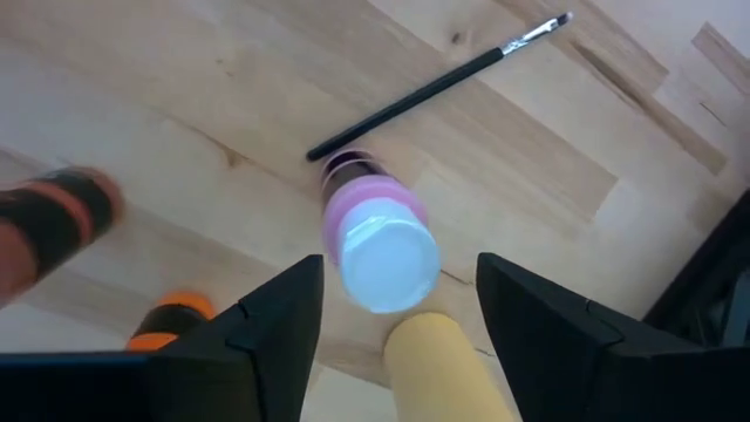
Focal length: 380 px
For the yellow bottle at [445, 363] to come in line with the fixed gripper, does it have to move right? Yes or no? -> no
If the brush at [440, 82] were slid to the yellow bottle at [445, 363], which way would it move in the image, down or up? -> down
